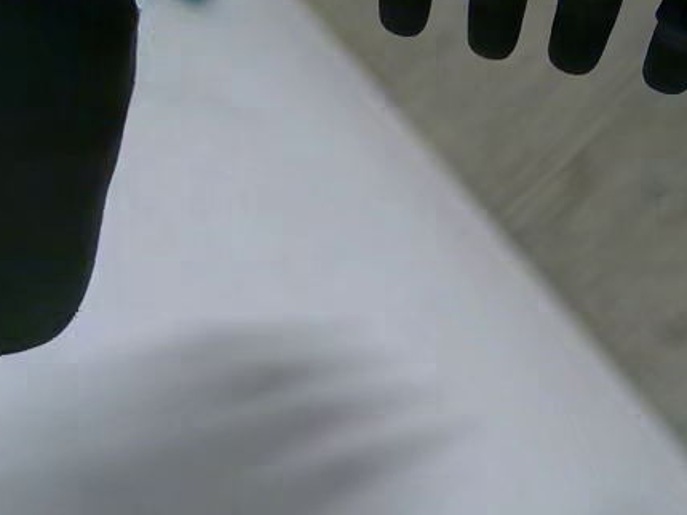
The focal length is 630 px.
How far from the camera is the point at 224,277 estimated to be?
0.29 metres

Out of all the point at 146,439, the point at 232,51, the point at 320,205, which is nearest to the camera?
the point at 146,439

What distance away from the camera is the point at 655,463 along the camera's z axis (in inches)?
19.42

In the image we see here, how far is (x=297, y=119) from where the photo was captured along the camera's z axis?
516mm

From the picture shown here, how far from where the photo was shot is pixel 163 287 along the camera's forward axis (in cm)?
26.1

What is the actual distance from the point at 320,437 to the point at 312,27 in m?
0.68

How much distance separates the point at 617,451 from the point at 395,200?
0.26 metres

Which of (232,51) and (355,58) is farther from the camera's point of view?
(355,58)

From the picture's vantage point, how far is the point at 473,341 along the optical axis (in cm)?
42.1

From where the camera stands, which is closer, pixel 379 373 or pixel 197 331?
pixel 197 331

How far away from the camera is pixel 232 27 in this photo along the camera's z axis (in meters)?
0.58

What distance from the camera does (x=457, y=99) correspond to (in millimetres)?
738

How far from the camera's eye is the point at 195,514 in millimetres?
193

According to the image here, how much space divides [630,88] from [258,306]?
49.9 centimetres

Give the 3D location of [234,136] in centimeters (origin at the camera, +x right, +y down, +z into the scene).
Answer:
(-6.9, -7.7, 41.0)

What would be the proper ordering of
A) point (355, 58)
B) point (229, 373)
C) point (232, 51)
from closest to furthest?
1. point (229, 373)
2. point (232, 51)
3. point (355, 58)

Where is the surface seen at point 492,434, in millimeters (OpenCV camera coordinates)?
(84, 99, 345)

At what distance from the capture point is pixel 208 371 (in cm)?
24.2

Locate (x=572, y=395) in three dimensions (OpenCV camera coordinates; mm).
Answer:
(177, 107, 474)

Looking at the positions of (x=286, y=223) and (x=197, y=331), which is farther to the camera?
(x=286, y=223)

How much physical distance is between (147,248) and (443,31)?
0.59 meters

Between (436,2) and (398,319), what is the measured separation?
52.4 cm

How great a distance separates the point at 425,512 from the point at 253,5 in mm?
590
